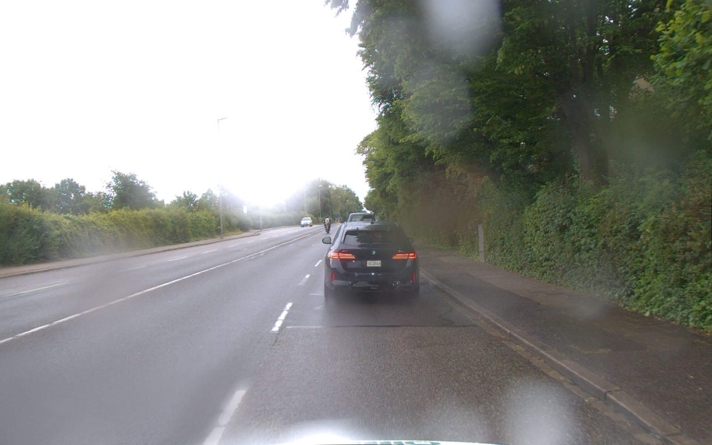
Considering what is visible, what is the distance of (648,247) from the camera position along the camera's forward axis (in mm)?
8694

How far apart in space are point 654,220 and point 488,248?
33.5 ft

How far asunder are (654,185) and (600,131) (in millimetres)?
4462

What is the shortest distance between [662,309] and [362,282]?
15.7ft

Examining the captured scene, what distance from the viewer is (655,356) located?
6.19 meters

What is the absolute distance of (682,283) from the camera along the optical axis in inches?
306

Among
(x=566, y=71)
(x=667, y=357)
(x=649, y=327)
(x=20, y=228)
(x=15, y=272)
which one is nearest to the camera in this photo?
(x=667, y=357)

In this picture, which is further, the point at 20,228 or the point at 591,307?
the point at 20,228

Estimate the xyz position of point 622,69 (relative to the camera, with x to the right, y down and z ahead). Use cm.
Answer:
(528, -289, 1216)

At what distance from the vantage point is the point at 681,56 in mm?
7044

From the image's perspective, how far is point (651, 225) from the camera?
8.33m

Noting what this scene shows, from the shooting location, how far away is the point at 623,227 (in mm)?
9457

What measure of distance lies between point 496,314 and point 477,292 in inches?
105

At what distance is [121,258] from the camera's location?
28025 millimetres

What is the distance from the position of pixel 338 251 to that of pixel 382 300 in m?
1.16

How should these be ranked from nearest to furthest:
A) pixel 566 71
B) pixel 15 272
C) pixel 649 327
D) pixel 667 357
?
pixel 667 357 < pixel 649 327 < pixel 566 71 < pixel 15 272

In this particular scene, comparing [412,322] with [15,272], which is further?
[15,272]

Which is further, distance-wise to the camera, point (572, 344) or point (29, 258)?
point (29, 258)

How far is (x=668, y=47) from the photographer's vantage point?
6.98 m

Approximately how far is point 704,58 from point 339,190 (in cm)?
608

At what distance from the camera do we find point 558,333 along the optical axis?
301 inches

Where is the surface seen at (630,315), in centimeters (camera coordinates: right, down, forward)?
(384, 131, 854)

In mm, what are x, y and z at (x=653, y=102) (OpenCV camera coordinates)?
(4537, -1718, 9311)
